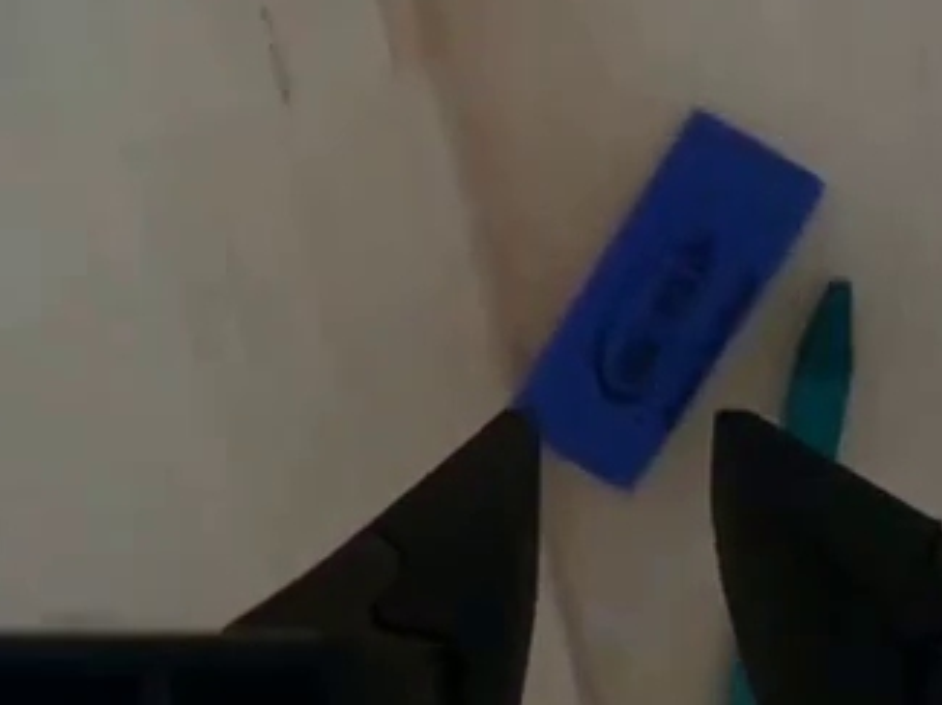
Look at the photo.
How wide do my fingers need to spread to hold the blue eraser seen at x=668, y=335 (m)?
Somewhere near 0.021 metres.
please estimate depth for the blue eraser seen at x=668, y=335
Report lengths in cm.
About 12.7 centimetres from the camera.
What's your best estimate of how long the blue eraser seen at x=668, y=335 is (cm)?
Around 5.1 centimetres, longest side.
